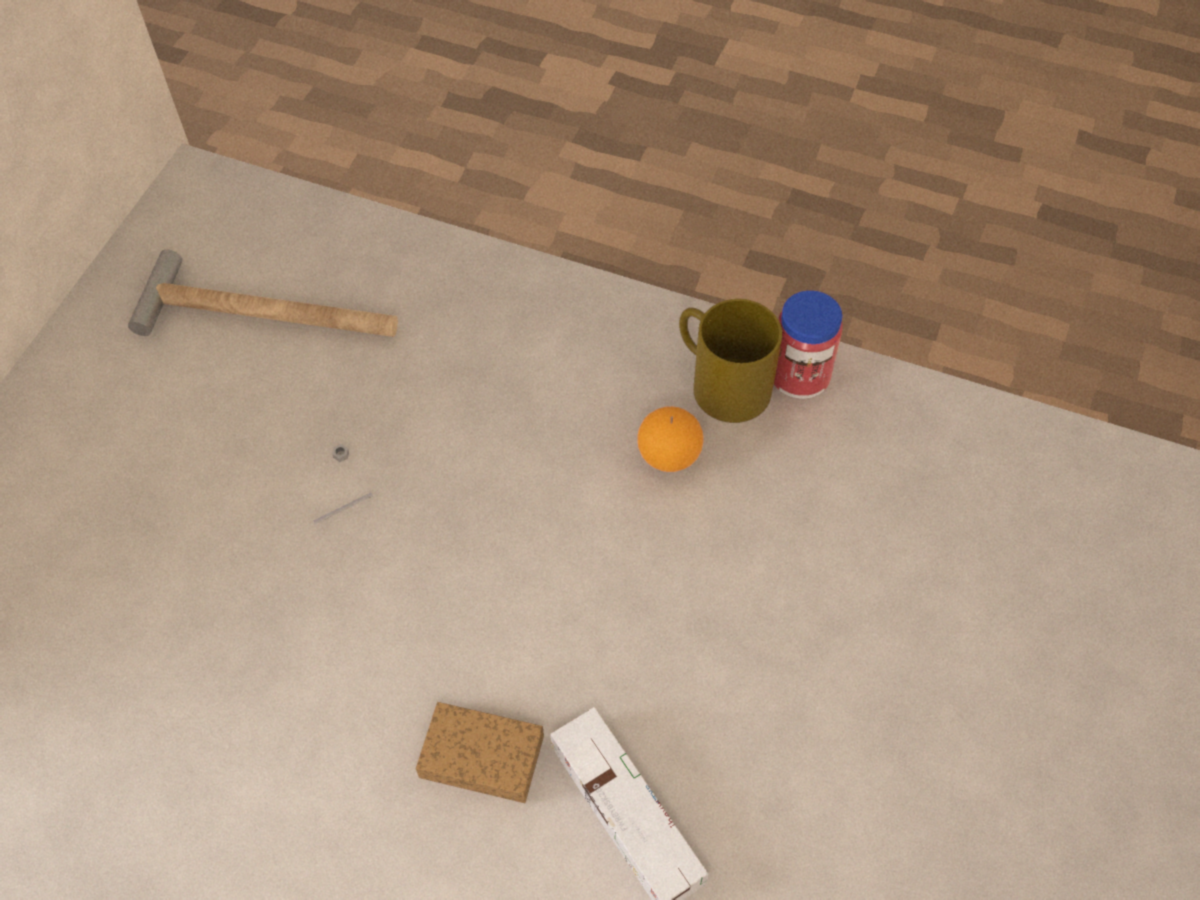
Need depth of the hammer at <244, 305> from the camera. I need it in meters. No need to be exact. Use a full sentence. Answer: The estimated depth of the hammer at <244, 305> from the camera is 1.6 meters.
Need depth of the spot at <150, 327> from the camera. I need it in meters. No need to be exact. Use a full sentence. Answer: The estimated depth of the spot at <150, 327> from the camera is 1.6 meters.
Need depth of the box at <480, 752> from the camera. I need it in meters. No need to be exact. Use a full sentence. Answer: The estimated depth of the box at <480, 752> from the camera is 1.3 meters.
Need depth of the mug at <735, 343> from the camera. I need it in meters. No need to be exact. Use a full sentence. Answer: The estimated depth of the mug at <735, 343> from the camera is 1.5 meters.
Need depth of the spot at <818, 298> from the camera. I need it in meters. No need to be exact. Use a full sentence. Answer: The estimated depth of the spot at <818, 298> from the camera is 1.5 meters.
Need depth of the spot at <390, 191> from the camera. I need it in meters. No need to be exact. Use a full sentence. Answer: The estimated depth of the spot at <390, 191> from the camera is 2.9 meters.
Determine whether the spot at <503, 718> or the spot at <559, 36> is closer to the camera. Use a full sentence. Answer: Between the spot at <503, 718> and the spot at <559, 36>, the one more in the foreground is the spot at <503, 718>.
Estimate the distance between the camera and the spot at <691, 875>. I need it in meters. No need to be exact. Use a full sentence. Answer: The depth of the spot at <691, 875> is 1.2 meters.
